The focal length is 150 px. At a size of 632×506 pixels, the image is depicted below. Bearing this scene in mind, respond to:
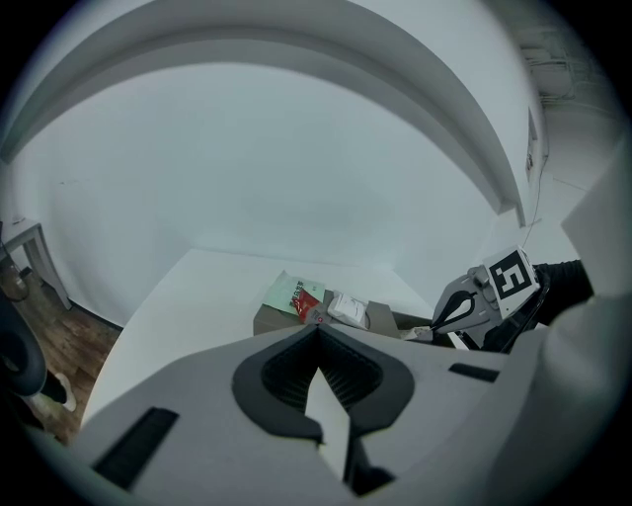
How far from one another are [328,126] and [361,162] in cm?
14.2

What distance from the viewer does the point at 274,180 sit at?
1.241 ft

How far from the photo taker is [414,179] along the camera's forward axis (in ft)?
1.494

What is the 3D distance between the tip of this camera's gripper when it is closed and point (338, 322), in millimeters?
136

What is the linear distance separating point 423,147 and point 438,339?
597mm

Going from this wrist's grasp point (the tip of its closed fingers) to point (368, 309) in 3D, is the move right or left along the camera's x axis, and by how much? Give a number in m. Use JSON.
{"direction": "right", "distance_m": 0.095}

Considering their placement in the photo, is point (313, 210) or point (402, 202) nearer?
point (313, 210)

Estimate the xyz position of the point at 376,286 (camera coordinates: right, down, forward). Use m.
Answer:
(0.207, 0.115, 0.486)

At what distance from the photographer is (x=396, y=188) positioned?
46.0 cm

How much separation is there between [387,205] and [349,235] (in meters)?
0.177

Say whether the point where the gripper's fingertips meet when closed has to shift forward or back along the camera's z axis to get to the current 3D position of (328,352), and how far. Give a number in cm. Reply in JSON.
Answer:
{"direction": "back", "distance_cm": 2.2}

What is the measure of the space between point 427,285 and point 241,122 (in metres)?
1.134

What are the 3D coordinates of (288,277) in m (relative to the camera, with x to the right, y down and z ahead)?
(-0.053, 0.047, 0.281)

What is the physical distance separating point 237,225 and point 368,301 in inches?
16.12

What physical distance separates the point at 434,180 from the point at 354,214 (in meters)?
0.386

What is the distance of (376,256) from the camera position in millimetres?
577

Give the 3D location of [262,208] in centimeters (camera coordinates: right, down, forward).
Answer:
(-15.7, -12.9, 40.6)

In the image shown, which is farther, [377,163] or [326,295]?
[377,163]

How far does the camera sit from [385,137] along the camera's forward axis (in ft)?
1.225

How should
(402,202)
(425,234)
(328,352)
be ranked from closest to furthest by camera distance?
(328,352) < (402,202) < (425,234)

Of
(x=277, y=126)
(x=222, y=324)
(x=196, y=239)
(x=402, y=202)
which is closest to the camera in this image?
(x=222, y=324)

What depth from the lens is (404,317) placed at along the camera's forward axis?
0.304 m

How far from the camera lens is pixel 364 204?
1.522ft

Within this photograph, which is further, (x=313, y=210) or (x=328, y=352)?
(x=313, y=210)

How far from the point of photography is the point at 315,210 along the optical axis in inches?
17.38

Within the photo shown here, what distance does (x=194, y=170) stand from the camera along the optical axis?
0.311m

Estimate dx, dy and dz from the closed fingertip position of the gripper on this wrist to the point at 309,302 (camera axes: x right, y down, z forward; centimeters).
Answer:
(-1.9, 2.9, 12.8)
